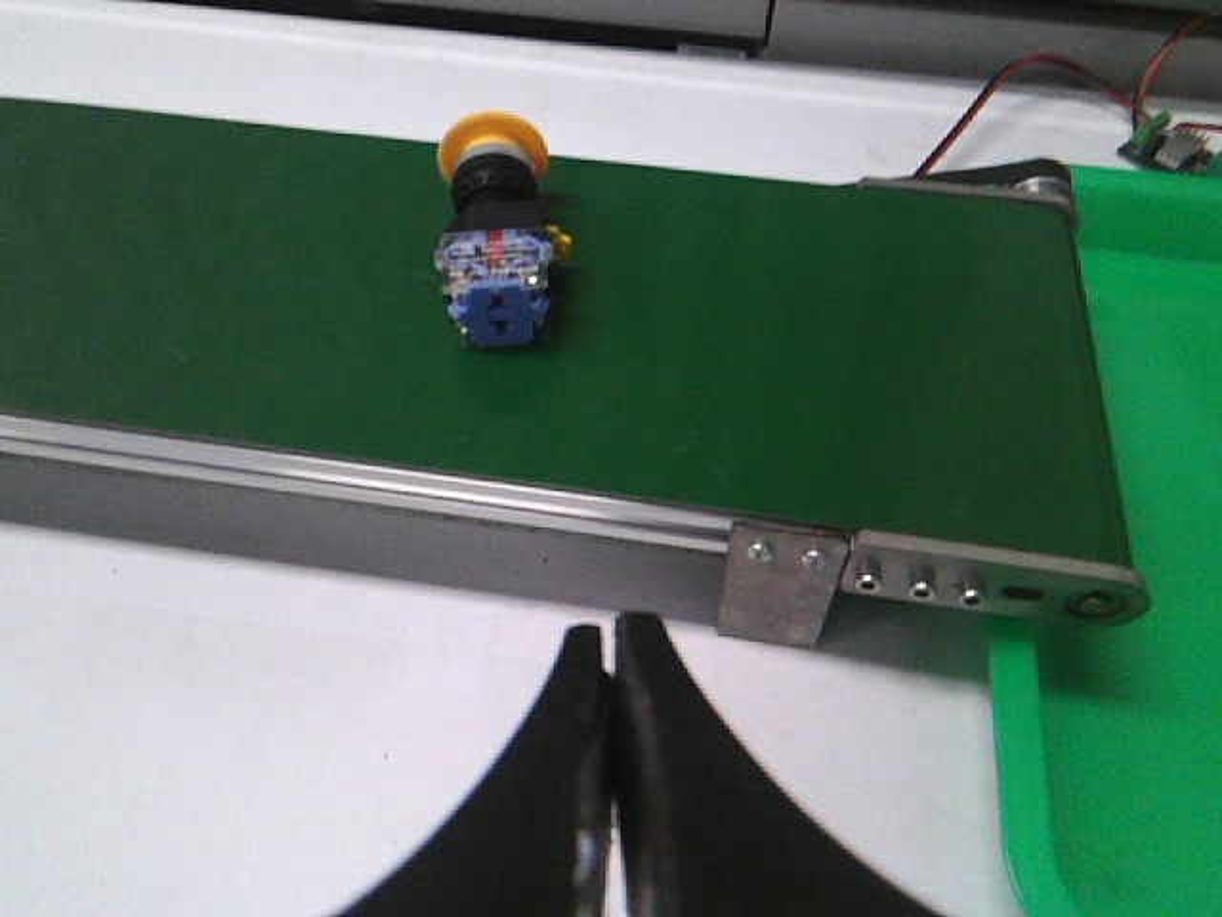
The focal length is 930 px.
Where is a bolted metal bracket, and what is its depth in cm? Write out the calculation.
Pixel: (783, 585)
Edges: (725, 576), (834, 593)
Size in the image = sqrt((834 - 725)^2 + (593 - 576)^2) = 110 px
Actual size: about 3.4 cm
Depth = focal length * actual size / size in the image = 930 * 3.4 / 110 = 28.7 cm
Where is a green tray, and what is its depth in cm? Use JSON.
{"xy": [1129, 767], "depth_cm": 29.0}
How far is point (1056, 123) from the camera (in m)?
0.46
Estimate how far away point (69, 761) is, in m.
0.31
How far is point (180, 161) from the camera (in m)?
0.36
